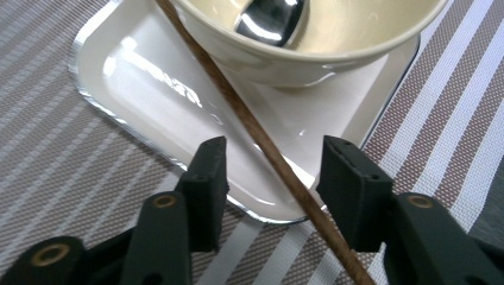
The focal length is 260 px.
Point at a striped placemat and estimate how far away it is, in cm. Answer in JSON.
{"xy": [81, 173], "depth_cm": 13.5}
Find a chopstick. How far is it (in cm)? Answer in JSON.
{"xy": [325, 226], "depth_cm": 10.8}
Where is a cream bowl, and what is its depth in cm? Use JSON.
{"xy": [356, 29], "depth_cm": 14.2}
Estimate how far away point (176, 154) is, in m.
0.139
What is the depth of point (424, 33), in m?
0.170
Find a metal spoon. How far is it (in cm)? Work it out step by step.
Location: (271, 20)
Edge pixels: (238, 23), (304, 23)
Size in pixels = 304 - 238 = 66 px
Real size: about 3.3 cm
Depth = focal length * real size / size in pixels = 260 * 3.3 / 66 = 13.0 cm
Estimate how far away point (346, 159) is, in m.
0.084
